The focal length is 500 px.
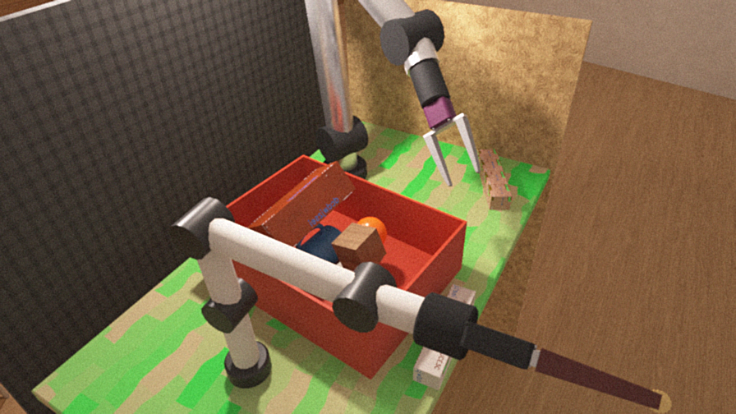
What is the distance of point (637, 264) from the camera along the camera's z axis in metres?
2.07

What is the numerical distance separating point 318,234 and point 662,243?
1.83 m

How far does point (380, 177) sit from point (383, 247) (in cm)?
38.8

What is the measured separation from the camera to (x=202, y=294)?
0.94 metres

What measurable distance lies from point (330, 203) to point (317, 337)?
0.24m

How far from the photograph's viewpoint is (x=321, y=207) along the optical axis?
0.91 m

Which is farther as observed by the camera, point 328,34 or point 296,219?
point 328,34

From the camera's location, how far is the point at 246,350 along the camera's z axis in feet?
2.46

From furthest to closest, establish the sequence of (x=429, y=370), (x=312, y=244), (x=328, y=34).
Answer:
(x=328, y=34), (x=312, y=244), (x=429, y=370)

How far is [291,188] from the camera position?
1.09 m

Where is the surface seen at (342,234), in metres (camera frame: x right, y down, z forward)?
(-0.043, 0.048, 0.864)

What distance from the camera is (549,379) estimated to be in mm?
1670

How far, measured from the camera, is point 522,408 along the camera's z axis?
159.4cm

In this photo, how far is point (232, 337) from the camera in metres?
0.72

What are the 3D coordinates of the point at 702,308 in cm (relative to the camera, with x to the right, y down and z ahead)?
(126.3, 38.3, 188.4)

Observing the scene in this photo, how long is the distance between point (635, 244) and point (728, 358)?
58.3 cm

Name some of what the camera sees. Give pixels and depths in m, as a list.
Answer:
- box [494,181]: 1.134 m
- cube [358,246]: 0.820 m

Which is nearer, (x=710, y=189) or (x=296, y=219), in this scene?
(x=296, y=219)
